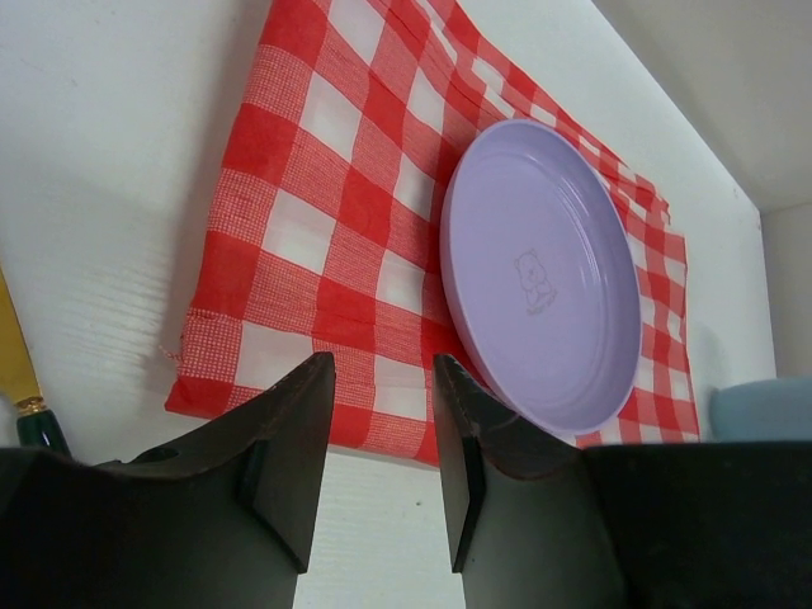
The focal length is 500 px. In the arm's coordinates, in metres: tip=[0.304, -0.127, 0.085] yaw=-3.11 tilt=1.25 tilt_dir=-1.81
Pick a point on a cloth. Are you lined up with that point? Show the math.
Cloth: pixel (371, 94)
Going straight down, the gripper lands at: (274, 389)
Gap right in the image ~ 0.025 m
Gap up in the image ~ 0.141 m
Image right, in the arm's axes = (cos(yaw), sin(yaw)) = (cos(-3.11), sin(-3.11)) = (-1.000, -0.032)
Image up, in the arm's axes = (-sin(yaw), cos(yaw)) = (0.032, -1.000)
Move = gap right * image right + gap up * image up = 0.025 * (-1.000, -0.032) + 0.141 * (0.032, -1.000) = (-0.020, -0.142) m
Target = tip + move = (0.304, -0.127) + (-0.020, -0.142) = (0.284, -0.269) m
Distance to move = sqrt((-0.020)**2 + (-0.142)**2) = 0.143 m
Lined up (within 0.02 m)? 0.143 >= 0.02, so no
